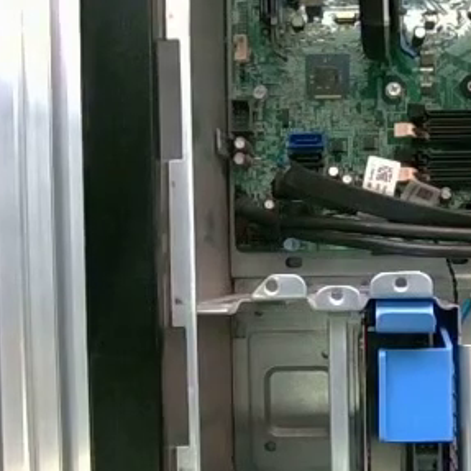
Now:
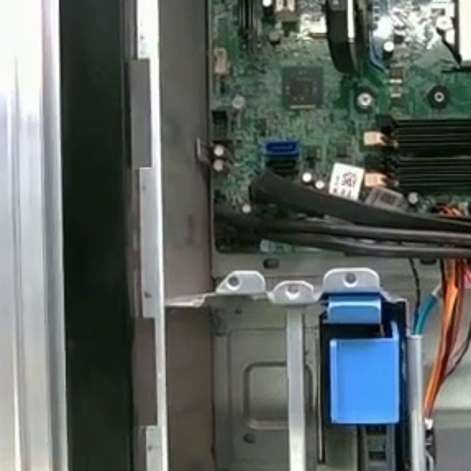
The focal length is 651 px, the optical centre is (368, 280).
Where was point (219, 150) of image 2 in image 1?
[239, 142]
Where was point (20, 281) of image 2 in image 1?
[28, 280]
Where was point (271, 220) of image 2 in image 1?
[296, 217]
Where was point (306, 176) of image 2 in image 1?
[332, 170]
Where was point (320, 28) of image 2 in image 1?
[347, 13]
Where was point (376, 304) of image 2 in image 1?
[429, 311]
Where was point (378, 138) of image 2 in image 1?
[409, 130]
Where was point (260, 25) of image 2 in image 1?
[282, 10]
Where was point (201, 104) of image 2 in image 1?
[220, 93]
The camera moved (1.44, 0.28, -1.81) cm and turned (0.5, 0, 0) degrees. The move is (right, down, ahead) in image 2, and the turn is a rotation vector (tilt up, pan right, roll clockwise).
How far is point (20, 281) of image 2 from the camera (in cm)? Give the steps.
In image 1: (28, 280)
Lens distortion: small
Without the rotation = (28, 280) rotated by (-0.5, 0, 0) degrees = (28, 286)
Parallax in x = 28 - 20 = 8 px, too small to triangulate
Depth by eye ~ 35.9 cm
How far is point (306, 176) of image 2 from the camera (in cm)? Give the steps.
In image 1: (332, 170)
Lens distortion: small
Without the rotation = (332, 170) rotated by (-0.5, 0, 0) degrees = (332, 176)
Parallax in x = 332 - 306 = 26 px
Pixels from centre = 332 - 368 = -36 px
Depth = (focal length * move right - pixels from centre * move ahead) / parallax = (651 * 1.44 - (-36) * (-1.81)) / 26 = (937.44 - 65.16) / 26 = 872.28 / 26 = 33.5 cm
